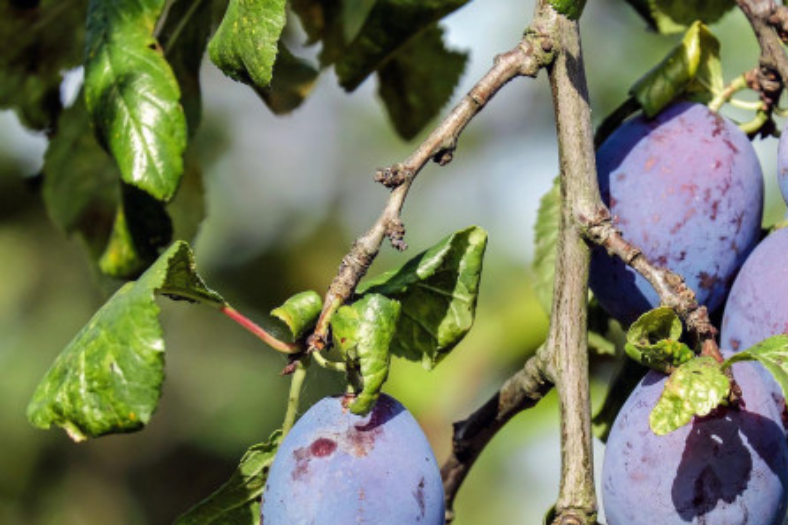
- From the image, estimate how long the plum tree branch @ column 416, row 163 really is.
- Approximately 0.075m.
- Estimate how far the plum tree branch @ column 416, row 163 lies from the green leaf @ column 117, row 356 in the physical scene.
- Approximately 0.066m.
